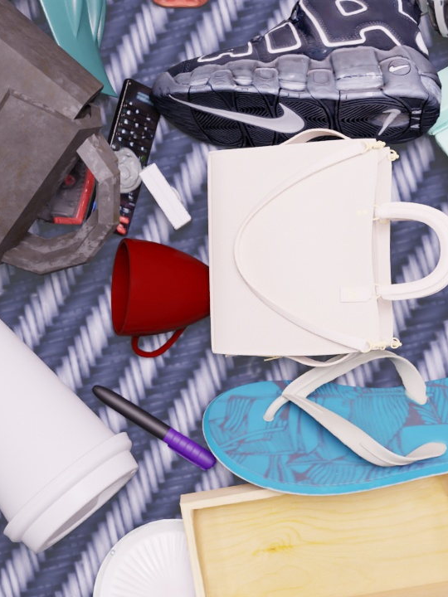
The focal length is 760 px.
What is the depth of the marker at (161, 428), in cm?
70.8
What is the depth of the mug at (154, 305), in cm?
68.7
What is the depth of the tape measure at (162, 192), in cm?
69.1
